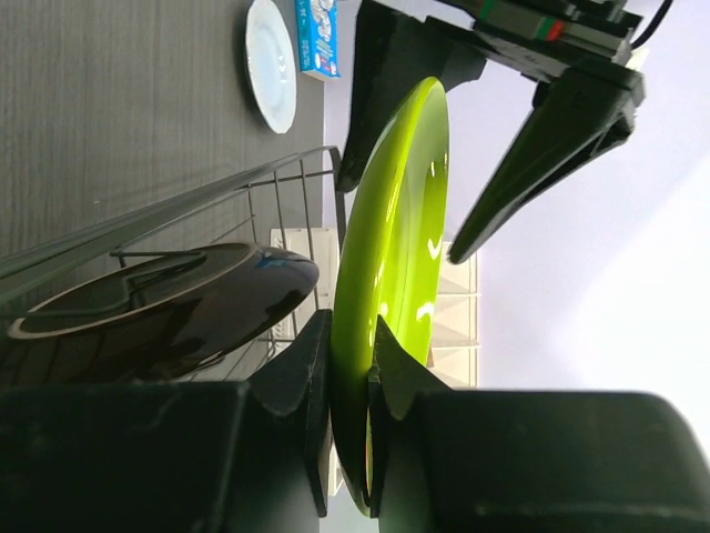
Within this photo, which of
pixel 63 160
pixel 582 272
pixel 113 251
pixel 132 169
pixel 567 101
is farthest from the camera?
pixel 582 272

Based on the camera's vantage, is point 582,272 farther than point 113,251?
Yes

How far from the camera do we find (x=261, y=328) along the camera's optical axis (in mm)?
157

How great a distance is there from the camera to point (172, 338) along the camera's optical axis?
0.488 ft

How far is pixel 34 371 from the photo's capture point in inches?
5.94

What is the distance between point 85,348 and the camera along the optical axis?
15.0 centimetres

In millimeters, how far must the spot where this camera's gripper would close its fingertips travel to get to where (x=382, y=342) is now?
45

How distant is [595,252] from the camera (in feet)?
2.327

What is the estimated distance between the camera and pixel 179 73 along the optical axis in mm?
356

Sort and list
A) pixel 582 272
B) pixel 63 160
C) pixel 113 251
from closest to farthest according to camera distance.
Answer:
pixel 63 160 → pixel 113 251 → pixel 582 272

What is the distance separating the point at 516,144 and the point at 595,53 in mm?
37

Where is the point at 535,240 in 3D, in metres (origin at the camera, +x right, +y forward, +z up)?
(0.300, 0.728, 0.043)

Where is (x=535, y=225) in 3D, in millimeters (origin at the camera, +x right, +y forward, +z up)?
(301, 728, 67)

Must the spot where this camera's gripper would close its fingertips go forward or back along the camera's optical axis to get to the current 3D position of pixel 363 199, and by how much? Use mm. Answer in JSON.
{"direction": "back", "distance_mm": 44}

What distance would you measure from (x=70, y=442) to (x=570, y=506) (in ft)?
0.116

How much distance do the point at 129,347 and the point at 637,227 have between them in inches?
30.33

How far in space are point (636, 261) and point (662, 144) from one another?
0.191 metres

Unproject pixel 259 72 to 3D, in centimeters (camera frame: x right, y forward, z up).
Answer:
(-11.1, 48.9, 21.9)

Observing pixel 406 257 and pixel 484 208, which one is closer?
pixel 484 208

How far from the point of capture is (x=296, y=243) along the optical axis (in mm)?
542

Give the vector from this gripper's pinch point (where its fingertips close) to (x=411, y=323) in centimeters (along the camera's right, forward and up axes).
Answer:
(3.1, 7.4, -1.2)

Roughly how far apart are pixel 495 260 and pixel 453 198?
0.129 metres

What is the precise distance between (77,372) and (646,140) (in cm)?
82.2

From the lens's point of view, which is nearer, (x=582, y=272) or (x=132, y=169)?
(x=132, y=169)

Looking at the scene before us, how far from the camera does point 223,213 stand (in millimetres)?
432

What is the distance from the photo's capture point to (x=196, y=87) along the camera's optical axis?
1.254ft

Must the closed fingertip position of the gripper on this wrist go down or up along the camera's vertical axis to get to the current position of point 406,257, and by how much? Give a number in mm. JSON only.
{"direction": "up", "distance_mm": 22}
